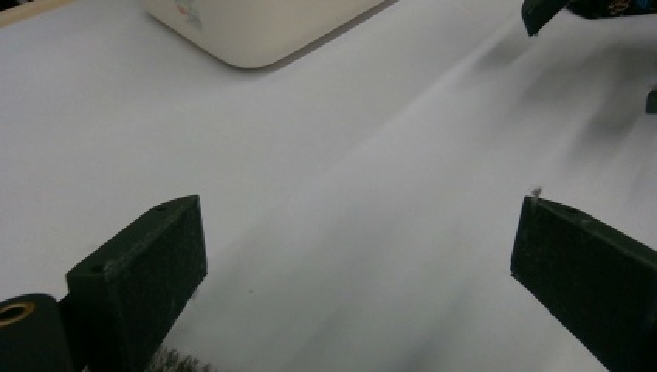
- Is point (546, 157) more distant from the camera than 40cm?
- Nope.
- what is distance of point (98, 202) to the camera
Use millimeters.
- I'd estimate 176mm.
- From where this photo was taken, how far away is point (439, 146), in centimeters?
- I'd say 19.4cm.
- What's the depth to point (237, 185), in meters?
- Roughly 0.180m from the viewpoint.
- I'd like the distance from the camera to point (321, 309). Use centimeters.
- Estimated at 14.1cm.
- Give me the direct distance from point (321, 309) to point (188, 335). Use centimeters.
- Roughly 5.5cm.
